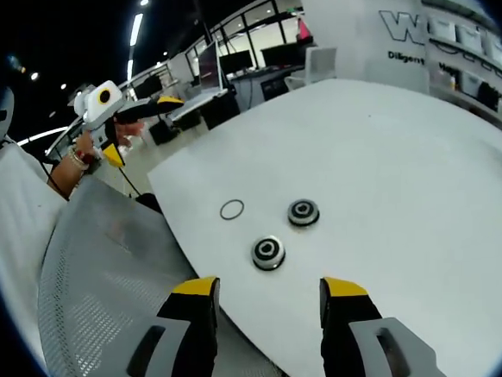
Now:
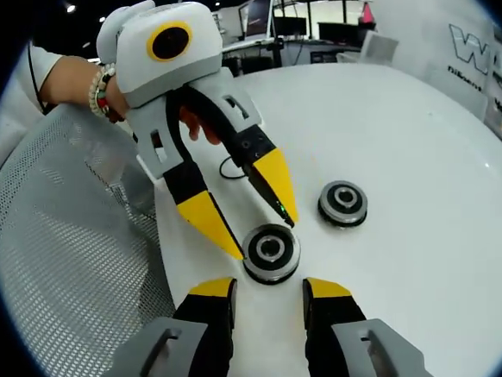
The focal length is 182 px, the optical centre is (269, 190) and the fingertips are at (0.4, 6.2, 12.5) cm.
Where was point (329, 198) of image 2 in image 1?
[293, 212]
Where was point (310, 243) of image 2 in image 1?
[289, 241]
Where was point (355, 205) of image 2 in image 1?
[310, 211]
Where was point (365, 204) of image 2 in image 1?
[316, 209]
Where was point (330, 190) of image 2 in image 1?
[293, 206]
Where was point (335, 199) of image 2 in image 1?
[296, 212]
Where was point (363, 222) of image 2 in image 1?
[318, 219]
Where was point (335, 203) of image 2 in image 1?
[296, 214]
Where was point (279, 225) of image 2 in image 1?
[267, 237]
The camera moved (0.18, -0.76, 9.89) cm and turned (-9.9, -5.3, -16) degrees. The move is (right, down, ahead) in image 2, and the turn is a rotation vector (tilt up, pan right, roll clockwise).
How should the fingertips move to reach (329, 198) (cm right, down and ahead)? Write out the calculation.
In image 1: (293, 212)
Lens distortion: too large to triangulate
Depth ≈ 14.4 cm
Right of the camera ≈ 5.0 cm
Down from the camera ≈ 0.7 cm
Offset = (right, down, depth) - fingertips = (5.0, 0.7, 14.4) - (0.4, 6.2, 12.5) = (4.6, -5.5, 1.9) cm
Would closing now pinch that exact spot? no
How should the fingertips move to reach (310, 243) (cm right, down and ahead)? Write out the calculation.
In image 1: (289, 241)
Lens distortion: small
With the camera's turn undone = (289, 241) rotated by (9.9, 5.3, 16) degrees = (295, 215)
Disparity in y = 215 - 243 = -28 px
Pixels from centre = 215 - 190 = 25 px
Depth = (focal length × move down - pixels from centre × move ahead) / disparity = (182 × (-0.76) - 25 × 9.89) / (-28) = (-138.32 - 247.25) / (-28) = -385.57 / (-28) = 13.8 cm
Right of the camera ≈ 3.2 cm
Down from the camera ≈ 4.2 cm
Offset = (right, down, depth) - fingertips = (3.2, 4.2, 13.8) - (0.4, 6.2, 12.5) = (2.8, -2.0, 1.3) cm
Would closing now pinch that exact spot? no
